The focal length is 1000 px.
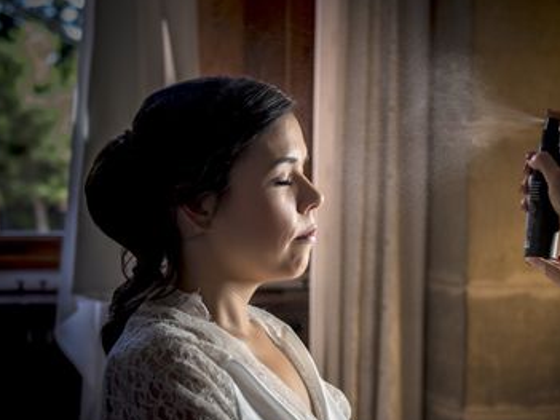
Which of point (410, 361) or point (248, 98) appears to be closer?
point (248, 98)

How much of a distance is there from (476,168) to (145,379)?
1.47 metres

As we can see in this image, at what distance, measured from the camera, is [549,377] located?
8.44 feet

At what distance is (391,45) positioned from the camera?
2.50 metres

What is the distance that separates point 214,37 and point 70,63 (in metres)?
1.90

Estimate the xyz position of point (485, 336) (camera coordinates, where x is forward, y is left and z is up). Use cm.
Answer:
(253, -52, -32)

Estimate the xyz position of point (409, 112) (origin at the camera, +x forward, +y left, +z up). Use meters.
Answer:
(2.53, -0.32, 0.24)

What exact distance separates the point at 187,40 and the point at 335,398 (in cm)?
121

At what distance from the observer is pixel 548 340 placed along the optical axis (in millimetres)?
2566

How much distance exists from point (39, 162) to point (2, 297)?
3814 mm

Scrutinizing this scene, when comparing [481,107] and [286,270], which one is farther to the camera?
[481,107]

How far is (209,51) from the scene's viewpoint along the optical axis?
110 inches

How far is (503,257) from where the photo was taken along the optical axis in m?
2.51

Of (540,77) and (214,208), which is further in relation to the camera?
(540,77)

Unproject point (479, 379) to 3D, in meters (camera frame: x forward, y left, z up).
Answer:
(2.53, -0.51, -0.43)

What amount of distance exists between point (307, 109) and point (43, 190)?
4328mm

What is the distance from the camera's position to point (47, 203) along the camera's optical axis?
7025 millimetres

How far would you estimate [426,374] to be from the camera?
8.62 ft

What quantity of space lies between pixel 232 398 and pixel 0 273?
229cm

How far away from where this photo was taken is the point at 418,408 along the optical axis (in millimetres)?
2586

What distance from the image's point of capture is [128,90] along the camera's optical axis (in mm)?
2466
